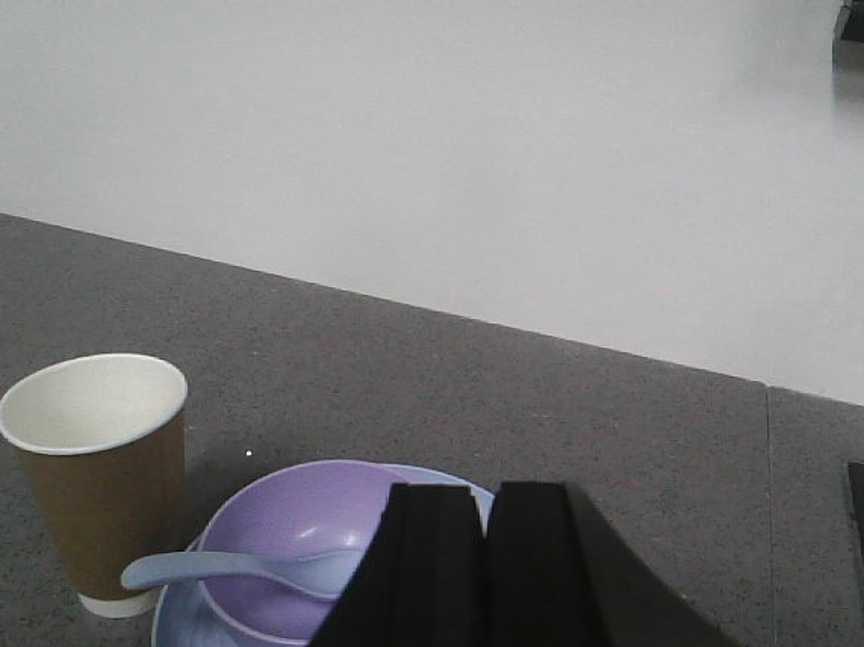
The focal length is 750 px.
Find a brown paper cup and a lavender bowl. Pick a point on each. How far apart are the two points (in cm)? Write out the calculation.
Brown paper cup: at (96, 424), depth ≈ 43.2 cm
Lavender bowl: at (313, 507), depth ≈ 46.3 cm
Offset across the image ≈ 12.9 cm
Depth offset = 46.3 - 43.2 = 3.1 cm
Total distance = √(offset across the image² + depth offset²) = √(12.9² + 3.1²) = 13.3 cm
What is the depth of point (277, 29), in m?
0.704
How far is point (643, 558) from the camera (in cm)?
49.6
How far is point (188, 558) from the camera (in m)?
0.375
